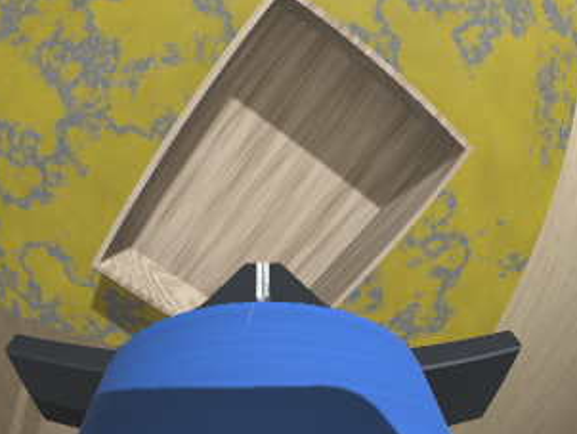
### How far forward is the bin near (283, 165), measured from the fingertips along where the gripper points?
About 21.3 centimeters, forward only.

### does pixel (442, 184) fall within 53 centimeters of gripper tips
Yes.

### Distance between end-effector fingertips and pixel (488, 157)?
32.0 centimeters, roughly.

